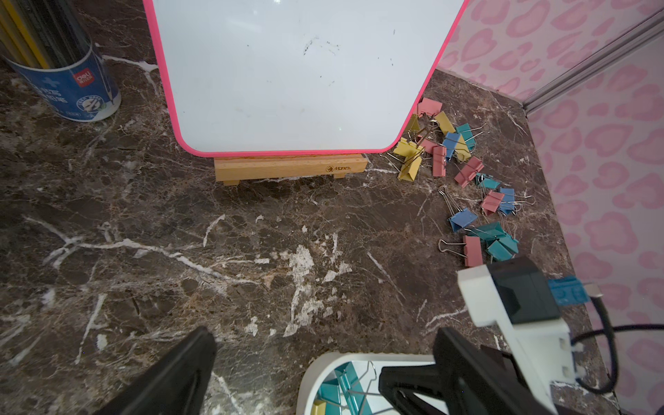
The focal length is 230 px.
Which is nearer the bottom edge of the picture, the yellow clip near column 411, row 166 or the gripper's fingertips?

the gripper's fingertips

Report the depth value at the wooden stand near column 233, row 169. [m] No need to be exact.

0.25 metres

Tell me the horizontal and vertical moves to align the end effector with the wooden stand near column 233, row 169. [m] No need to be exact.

left: 0.10 metres, then up: 0.01 metres

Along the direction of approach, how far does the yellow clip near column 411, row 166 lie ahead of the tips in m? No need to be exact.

0.32 metres

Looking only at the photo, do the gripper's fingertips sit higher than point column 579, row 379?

yes

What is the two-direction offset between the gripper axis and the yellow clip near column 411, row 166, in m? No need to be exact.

right: 0.15 metres, then down: 0.03 metres

